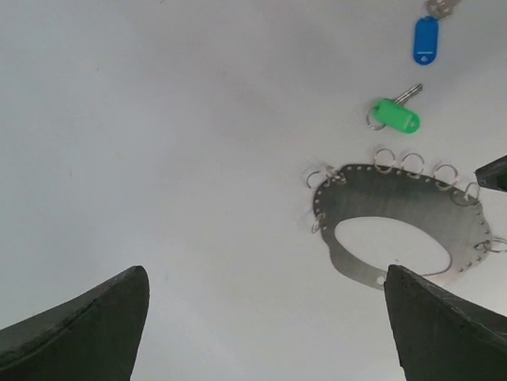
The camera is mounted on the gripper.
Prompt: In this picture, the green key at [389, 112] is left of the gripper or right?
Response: Right.

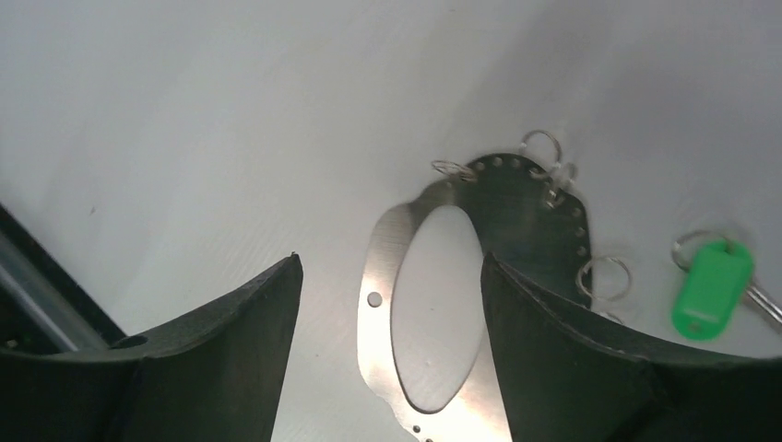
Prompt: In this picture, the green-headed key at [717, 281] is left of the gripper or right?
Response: Right.

